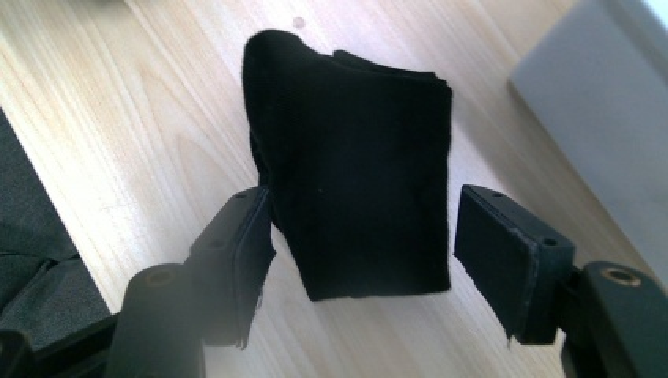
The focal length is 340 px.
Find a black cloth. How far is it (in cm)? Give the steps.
Position in the image: (348, 115)
Opposite edges: (347, 54), (347, 295)
Size in pixels = 295 - 54 = 241 px
Real size: about 11.5 cm
Distance from the camera = focal length * real size / size in pixels = 340 * 11.5 / 241 = 16.2 cm
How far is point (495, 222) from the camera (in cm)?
8.1
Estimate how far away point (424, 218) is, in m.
0.156
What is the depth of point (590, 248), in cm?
15.4
